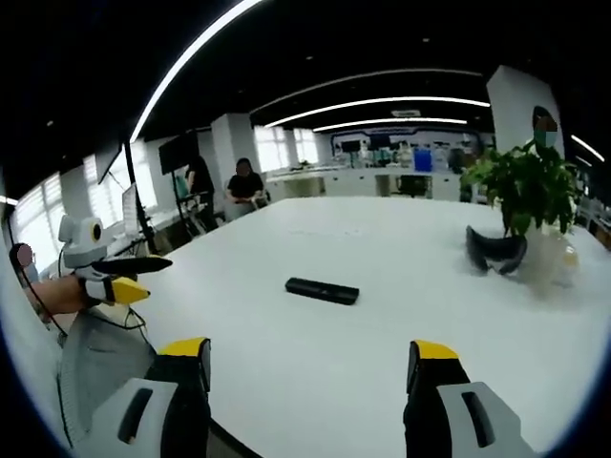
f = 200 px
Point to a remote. column 322, row 290
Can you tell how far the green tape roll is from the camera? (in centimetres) I can't find the green tape roll in this picture.
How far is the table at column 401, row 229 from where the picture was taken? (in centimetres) About 60.9 centimeters from the camera.
